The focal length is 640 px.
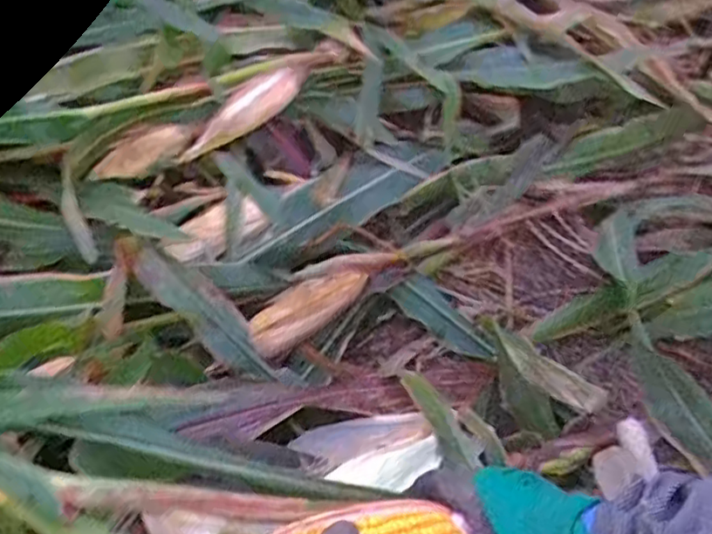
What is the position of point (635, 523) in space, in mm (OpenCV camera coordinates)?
(166, 152, 382)

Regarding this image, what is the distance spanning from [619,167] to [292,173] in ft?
1.69

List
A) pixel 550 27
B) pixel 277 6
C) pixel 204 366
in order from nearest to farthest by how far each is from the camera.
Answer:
pixel 204 366 < pixel 550 27 < pixel 277 6

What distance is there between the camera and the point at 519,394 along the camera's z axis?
2.310ft

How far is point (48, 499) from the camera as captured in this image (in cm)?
41.9

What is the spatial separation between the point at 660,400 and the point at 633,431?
0.400ft

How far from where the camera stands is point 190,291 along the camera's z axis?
710 mm

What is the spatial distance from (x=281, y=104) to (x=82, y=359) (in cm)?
44.4

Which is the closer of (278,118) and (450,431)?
(450,431)

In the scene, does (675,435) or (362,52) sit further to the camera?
(362,52)

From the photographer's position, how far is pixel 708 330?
2.858 feet

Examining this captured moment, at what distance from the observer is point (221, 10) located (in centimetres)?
106.5

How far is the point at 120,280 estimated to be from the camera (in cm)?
70.5

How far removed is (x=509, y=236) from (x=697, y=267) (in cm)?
26.0

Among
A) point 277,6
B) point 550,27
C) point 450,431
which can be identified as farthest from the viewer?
point 277,6

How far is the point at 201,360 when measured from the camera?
695 mm

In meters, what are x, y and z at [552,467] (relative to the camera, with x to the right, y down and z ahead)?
(0.192, 0.196, 0.629)

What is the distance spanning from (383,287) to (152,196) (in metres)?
0.32

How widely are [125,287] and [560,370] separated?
1.588ft

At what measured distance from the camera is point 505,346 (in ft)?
2.35

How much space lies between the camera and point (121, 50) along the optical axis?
86.8cm

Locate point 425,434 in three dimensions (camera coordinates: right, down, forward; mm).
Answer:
(65, 157, 606)

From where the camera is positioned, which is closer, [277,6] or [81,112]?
[81,112]
